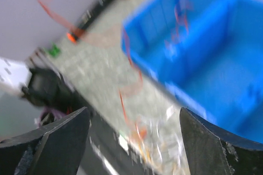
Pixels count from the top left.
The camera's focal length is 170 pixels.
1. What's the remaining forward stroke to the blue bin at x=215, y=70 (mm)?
217 millimetres
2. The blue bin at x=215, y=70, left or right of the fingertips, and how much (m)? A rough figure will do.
0.18 metres to the right
